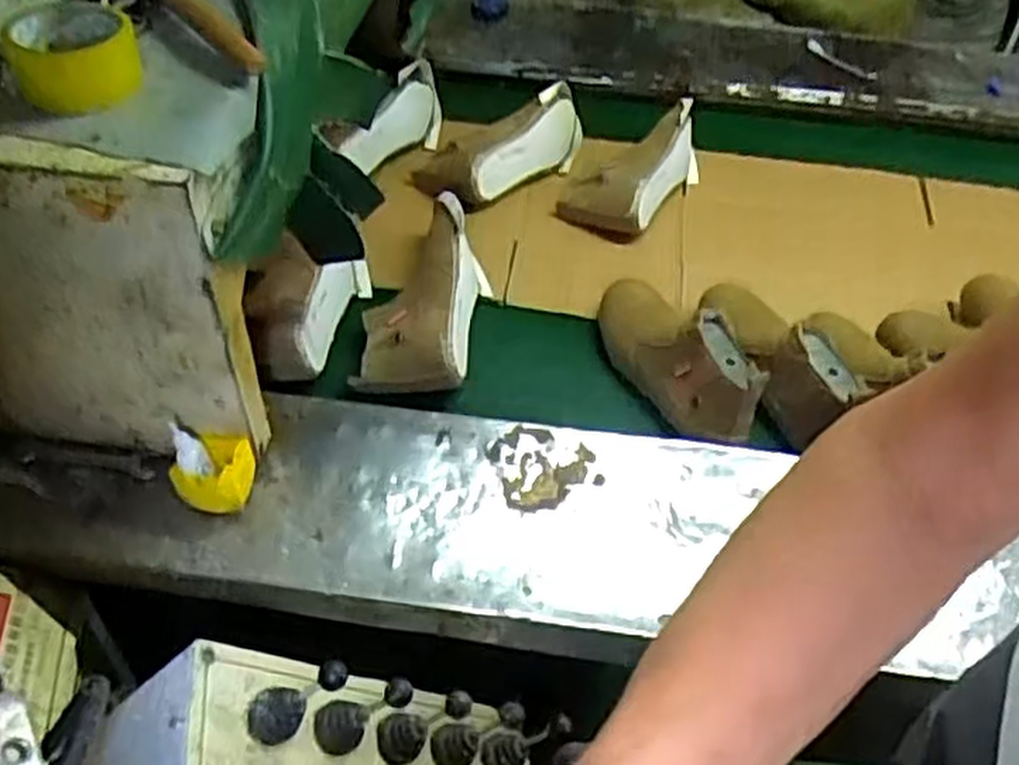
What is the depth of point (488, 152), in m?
1.26
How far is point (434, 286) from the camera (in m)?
1.04
